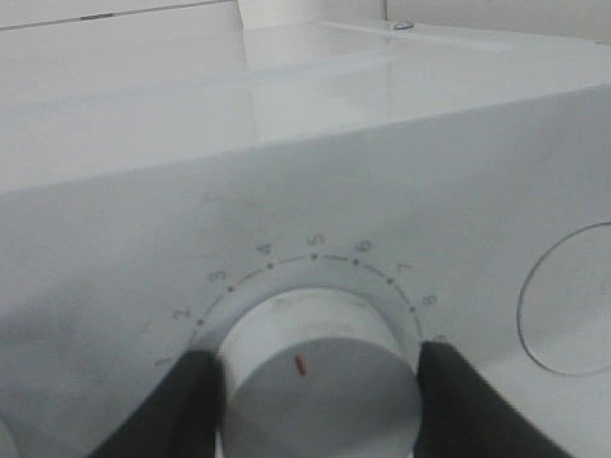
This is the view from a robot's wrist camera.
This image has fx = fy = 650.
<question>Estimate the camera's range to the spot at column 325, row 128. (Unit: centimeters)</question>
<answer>11.0 cm</answer>
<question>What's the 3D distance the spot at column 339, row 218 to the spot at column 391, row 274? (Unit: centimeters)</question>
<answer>1.6 cm</answer>
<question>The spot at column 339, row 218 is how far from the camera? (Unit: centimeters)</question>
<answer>11.1 cm</answer>
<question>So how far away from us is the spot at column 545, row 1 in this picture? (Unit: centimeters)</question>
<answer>21.9 cm</answer>
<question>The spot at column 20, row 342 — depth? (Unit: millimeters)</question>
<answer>111 mm</answer>
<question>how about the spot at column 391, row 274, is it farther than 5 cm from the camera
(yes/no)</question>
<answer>Yes</answer>
